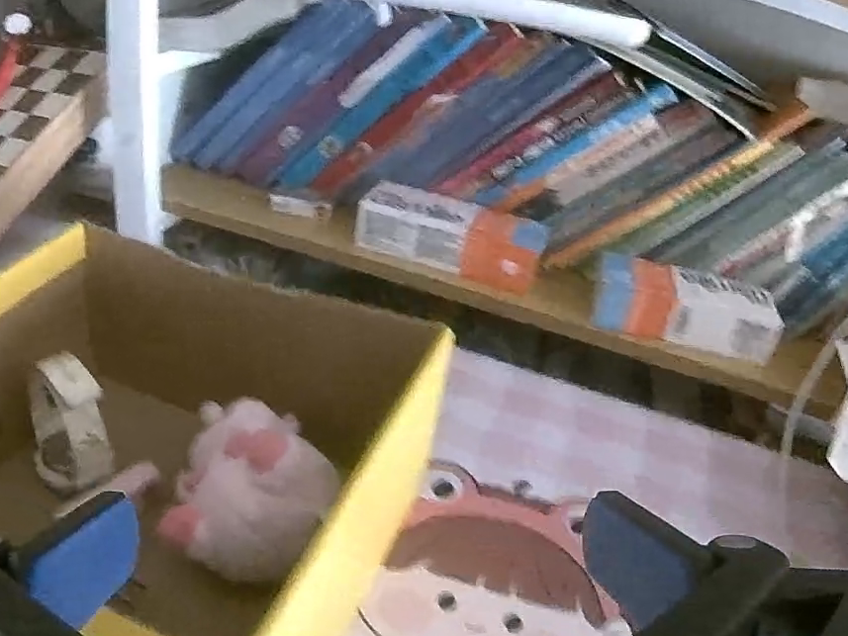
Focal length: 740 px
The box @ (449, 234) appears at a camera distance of 56.4 centimeters.
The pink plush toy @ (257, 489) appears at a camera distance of 33.0 centimeters.
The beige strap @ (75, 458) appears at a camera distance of 36.7 centimeters.
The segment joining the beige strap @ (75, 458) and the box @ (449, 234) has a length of 32.6 centimeters.
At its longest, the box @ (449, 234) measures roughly 14.7 centimeters.
